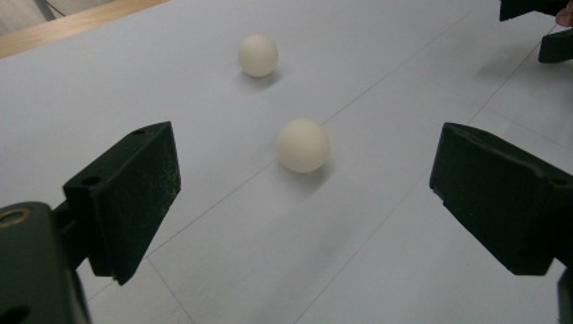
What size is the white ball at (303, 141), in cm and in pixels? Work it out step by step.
Actual size ~ 3.8 cm
Edge pixels: (303, 119), (303, 172)
Size in the image = 172 - 119 = 53 px
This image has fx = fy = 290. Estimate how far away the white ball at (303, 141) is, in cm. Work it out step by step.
Distance from the camera = focal length * actual size / size in the image = 290 * 3.8 / 53 = 20.8 cm
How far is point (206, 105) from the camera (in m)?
0.272
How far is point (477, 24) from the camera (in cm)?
38.6
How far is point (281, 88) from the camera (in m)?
0.291
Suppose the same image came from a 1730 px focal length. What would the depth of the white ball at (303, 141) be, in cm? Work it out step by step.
Distance from the camera = focal length * actual size / size in the image = 1730 * 3.8 / 53 = 124.0 cm
